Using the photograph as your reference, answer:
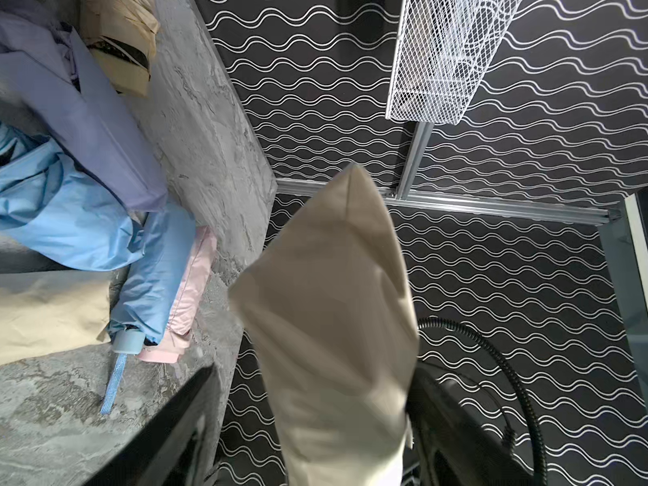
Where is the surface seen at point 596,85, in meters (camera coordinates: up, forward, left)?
(0.253, 0.471, -0.466)

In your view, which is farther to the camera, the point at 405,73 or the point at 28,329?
the point at 405,73

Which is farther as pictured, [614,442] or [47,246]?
[614,442]

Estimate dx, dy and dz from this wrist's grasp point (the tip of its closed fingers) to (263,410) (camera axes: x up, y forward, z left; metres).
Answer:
(-0.362, 0.625, 0.157)

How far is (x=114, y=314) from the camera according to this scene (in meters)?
0.309

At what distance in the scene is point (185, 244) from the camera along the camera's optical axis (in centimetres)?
37.0

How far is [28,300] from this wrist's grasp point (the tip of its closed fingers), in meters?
0.246

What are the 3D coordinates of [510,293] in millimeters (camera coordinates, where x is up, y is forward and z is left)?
(-124, 751, -495)

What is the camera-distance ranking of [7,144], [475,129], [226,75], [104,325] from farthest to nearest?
1. [475,129]
2. [226,75]
3. [104,325]
4. [7,144]

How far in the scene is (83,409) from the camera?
1.007 feet

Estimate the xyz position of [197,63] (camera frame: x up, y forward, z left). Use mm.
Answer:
(267, 412, 201)

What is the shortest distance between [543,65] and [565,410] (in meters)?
0.678

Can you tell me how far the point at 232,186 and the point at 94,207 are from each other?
35.2cm

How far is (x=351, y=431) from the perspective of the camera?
8.3cm

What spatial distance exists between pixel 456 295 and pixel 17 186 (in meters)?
0.833

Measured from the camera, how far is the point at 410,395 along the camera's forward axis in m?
0.088

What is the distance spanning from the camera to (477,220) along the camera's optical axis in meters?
0.835

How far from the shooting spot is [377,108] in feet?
1.897

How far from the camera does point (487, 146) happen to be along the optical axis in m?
0.633

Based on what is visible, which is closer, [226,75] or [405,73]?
[405,73]

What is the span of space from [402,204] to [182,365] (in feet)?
2.308

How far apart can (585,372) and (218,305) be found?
85.6 centimetres

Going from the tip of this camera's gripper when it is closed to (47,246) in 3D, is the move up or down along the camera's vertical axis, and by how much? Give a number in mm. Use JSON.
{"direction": "up", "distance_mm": 43}

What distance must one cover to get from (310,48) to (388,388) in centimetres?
54.1

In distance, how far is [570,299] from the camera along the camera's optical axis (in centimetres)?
73.5

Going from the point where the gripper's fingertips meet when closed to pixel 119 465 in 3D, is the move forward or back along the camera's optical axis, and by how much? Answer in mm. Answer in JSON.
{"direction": "back", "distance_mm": 39}

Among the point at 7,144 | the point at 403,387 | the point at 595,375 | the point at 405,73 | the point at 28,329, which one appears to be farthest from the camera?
the point at 595,375
